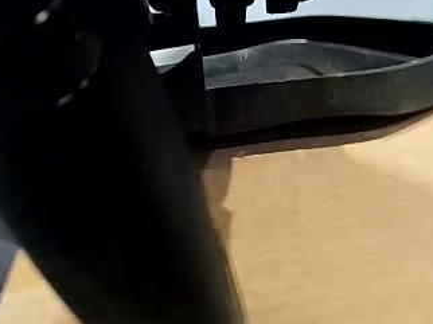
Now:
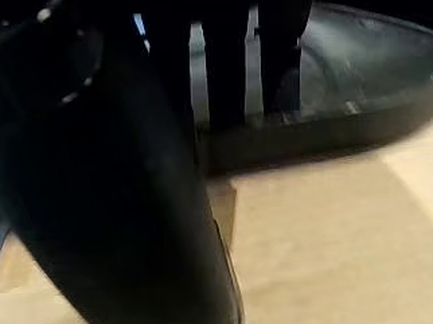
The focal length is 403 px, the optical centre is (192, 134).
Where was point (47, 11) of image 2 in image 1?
on the gripper
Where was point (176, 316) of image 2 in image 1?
on the gripper
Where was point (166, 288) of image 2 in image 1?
on the gripper
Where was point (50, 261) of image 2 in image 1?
on the gripper
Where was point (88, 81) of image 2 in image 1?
on the gripper
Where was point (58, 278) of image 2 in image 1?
on the gripper
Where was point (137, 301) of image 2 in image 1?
on the gripper
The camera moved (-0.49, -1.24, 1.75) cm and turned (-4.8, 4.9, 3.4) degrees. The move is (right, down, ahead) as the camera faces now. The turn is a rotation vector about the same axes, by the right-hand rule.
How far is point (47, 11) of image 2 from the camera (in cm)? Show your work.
Match in image 1: it moves with the camera, so can't triangulate
Depth ≈ 4.6 cm
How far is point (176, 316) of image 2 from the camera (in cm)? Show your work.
Match in image 1: it moves with the camera, so can't triangulate
Depth ≈ 7.3 cm
